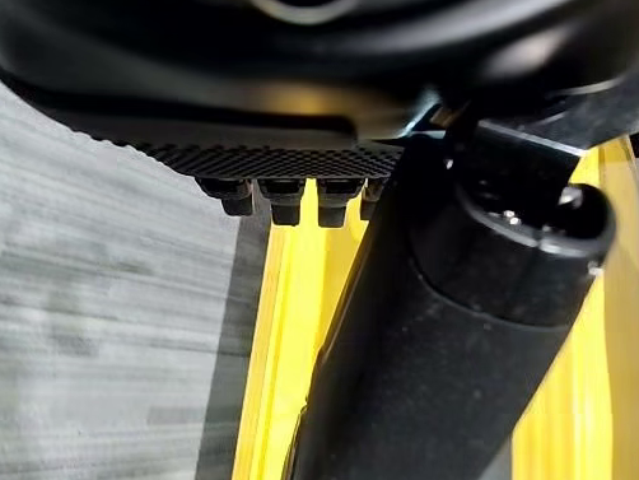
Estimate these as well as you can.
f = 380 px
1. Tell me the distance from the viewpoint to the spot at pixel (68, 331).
around 54.3 cm
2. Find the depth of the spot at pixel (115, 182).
around 60.6 cm
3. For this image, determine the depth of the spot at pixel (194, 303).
around 67.3 cm
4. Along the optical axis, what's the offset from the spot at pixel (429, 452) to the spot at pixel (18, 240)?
around 45.4 cm
